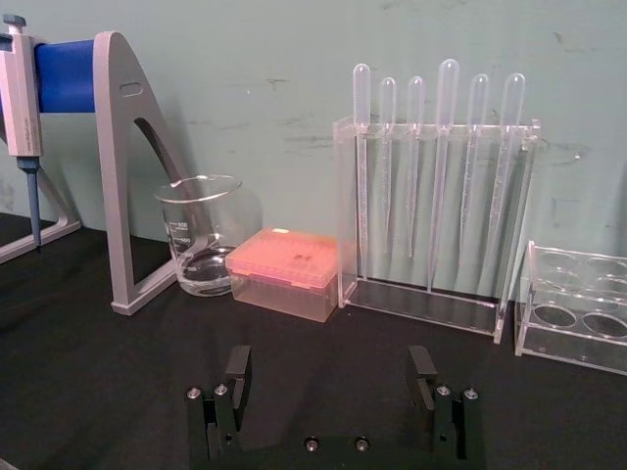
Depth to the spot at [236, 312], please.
15.8 inches
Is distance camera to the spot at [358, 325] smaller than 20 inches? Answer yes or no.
yes
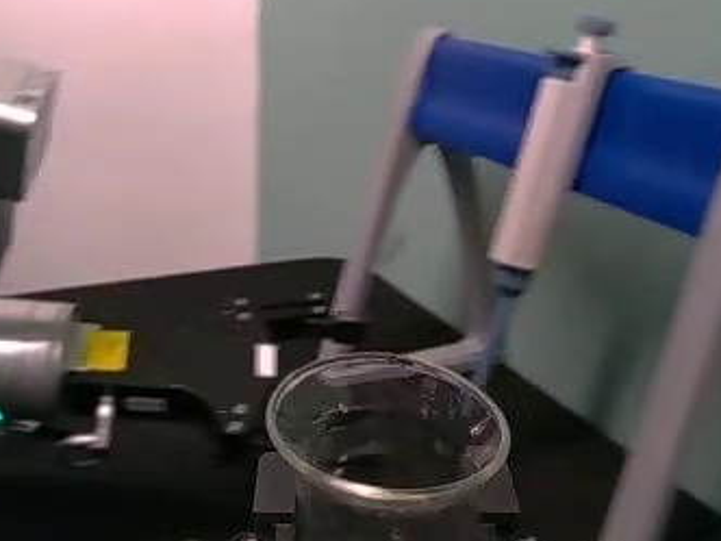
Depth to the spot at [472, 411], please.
6.7 inches
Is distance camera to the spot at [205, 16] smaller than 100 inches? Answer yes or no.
yes
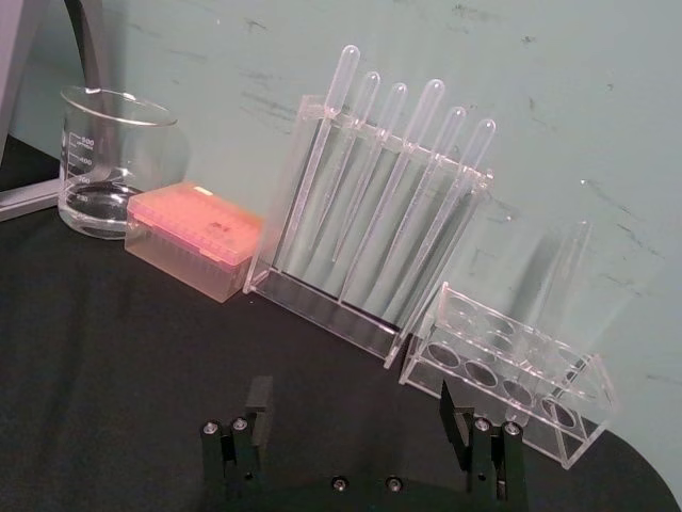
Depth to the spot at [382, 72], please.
14.0 inches
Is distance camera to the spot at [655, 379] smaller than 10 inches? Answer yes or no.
no
